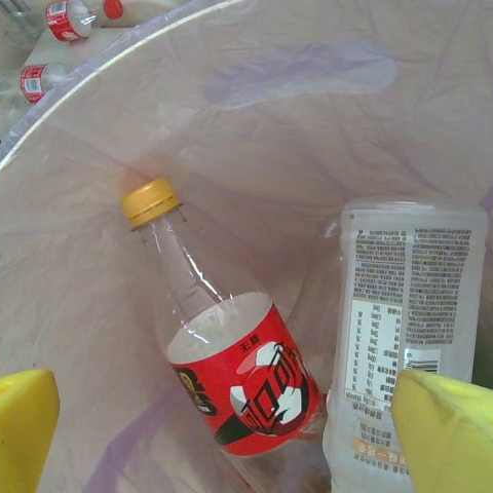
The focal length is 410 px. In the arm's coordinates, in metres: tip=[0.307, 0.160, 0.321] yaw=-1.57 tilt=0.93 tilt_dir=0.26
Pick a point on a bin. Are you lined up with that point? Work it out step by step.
Bin: at (279, 110)
Going straight down, the gripper lands at: (308, 411)
Offset right in the picture ≈ 0.005 m (as if seen from straight overhead; perspective puts the point's pixel left of the landing spot)
Offset up in the picture ≈ 0.148 m
Picture right, in the arm's axes = (cos(yaw), sin(yaw)) = (cos(-1.57), sin(-1.57)) = (0.001, -1.000)
Picture up, in the arm's axes = (-sin(yaw), cos(yaw)) = (1.000, 0.001)
Move = offset right × picture right + offset up × picture up = 0.005 × (0.001, -1.000) + 0.148 × (1.000, 0.001) = (0.148, -0.005) m
Goal = tip + move = (0.307, 0.160) + (0.148, -0.005) = (0.455, 0.155) m
Distance to move = √(0.148² + (-0.005)²) = 0.148 m
Lined up (within 0.02 m)? 0.148 ≥ 0.02, so no
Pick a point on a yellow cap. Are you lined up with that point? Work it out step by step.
Yellow cap: at (154, 199)
Going straight down, the gripper lands at: (308, 411)
Offset right in the picture ≈ -0.064 m
Offset up in the picture ≈ 0.103 m
Picture right, in the arm's axes = (cos(yaw), sin(yaw)) = (cos(-1.57), sin(-1.57)) = (0.001, -1.000)
Picture up, in the arm's axes = (-sin(yaw), cos(yaw)) = (1.000, 0.001)
Move = offset right × picture right + offset up × picture up = -0.064 × (0.001, -1.000) + 0.103 × (1.000, 0.001) = (0.103, 0.064) m
Goal = tip + move = (0.307, 0.160) + (0.103, 0.064) = (0.410, 0.224) m
Distance to move = √(0.103² + 0.064²) = 0.121 m
Lined up (within 0.02 m)? 0.121 ≥ 0.02, so no
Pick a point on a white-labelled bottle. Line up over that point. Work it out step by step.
White-labelled bottle: at (412, 254)
Going straight down, the gripper lands at: (308, 411)
Offset right in the picture ≈ 0.058 m
Offset up in the picture ≈ 0.065 m
Picture right, in the arm's axes = (cos(yaw), sin(yaw)) = (cos(-1.57), sin(-1.57)) = (0.001, -1.000)
Picture up, in the arm's axes = (-sin(yaw), cos(yaw)) = (1.000, 0.001)
Move = offset right × picture right + offset up × picture up = 0.058 × (0.001, -1.000) + 0.065 × (1.000, 0.001) = (0.065, -0.058) m
Goal = tip + move = (0.307, 0.160) + (0.065, -0.058) = (0.372, 0.102) m
Distance to move = √(0.065² + (-0.058)²) = 0.087 m
Already lined up (within 0.02 m)? 0.087 ≥ 0.02, so no
